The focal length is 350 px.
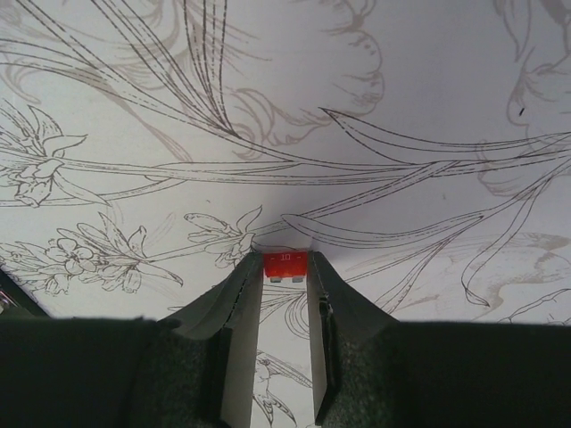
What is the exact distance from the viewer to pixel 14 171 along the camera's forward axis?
119 millimetres

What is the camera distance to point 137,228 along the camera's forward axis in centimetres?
13.8

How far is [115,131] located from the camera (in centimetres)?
11.1

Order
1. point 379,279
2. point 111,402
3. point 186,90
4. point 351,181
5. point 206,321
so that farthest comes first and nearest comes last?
point 379,279 → point 351,181 → point 186,90 → point 206,321 → point 111,402

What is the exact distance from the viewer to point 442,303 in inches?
6.95

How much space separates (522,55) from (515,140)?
0.029 meters

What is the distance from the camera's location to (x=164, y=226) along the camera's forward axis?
0.137 metres

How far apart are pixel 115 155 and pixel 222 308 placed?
0.222 ft

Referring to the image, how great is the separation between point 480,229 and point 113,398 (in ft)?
0.485

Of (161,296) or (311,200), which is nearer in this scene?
(311,200)

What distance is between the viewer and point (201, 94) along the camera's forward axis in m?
0.104

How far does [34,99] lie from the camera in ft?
0.338

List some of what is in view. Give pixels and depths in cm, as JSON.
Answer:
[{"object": "red fuse", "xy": [285, 263], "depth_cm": 15.0}]

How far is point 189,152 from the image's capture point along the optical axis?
0.116 metres

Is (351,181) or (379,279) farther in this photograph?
(379,279)

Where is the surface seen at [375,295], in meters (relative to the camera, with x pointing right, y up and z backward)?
(0.042, -0.039, -0.170)

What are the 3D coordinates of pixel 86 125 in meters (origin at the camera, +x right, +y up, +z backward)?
(-0.063, 0.028, -0.109)

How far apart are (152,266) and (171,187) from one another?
0.149ft
